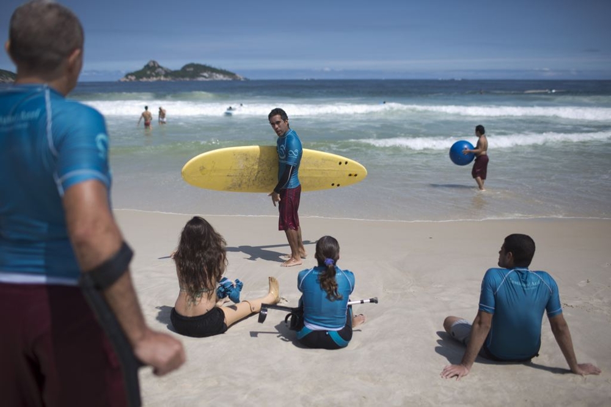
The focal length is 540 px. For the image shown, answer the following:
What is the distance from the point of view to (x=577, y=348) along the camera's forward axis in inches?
160

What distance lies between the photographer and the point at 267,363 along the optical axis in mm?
3805

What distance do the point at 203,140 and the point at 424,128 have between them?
376 inches

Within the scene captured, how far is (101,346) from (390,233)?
236 inches

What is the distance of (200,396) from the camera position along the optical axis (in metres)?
3.33

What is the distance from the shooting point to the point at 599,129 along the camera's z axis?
21953 millimetres

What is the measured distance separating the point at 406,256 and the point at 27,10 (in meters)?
5.26

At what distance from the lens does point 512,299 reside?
3.61 metres

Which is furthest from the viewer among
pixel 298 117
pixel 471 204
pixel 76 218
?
pixel 298 117

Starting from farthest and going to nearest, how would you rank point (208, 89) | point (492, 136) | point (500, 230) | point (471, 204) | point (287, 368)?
point (208, 89) → point (492, 136) → point (471, 204) → point (500, 230) → point (287, 368)

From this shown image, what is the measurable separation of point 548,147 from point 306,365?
1507 centimetres

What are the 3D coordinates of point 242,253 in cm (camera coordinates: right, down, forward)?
(-75, 60, 645)

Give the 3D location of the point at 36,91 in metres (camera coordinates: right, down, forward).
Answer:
(-0.73, -0.31, 1.47)

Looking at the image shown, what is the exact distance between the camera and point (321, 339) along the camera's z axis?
158 inches

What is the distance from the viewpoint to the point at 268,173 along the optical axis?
7.10 meters

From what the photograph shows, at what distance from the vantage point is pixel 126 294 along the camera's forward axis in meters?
1.34

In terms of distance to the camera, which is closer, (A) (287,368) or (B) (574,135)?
(A) (287,368)

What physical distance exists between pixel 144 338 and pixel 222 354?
2671 millimetres

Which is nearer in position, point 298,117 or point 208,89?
point 298,117

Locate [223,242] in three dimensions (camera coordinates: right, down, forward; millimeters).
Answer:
(-673, 325, 4445)

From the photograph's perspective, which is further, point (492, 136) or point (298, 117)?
point (298, 117)

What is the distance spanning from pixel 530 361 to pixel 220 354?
2247 mm

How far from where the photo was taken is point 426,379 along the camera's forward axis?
11.9 feet
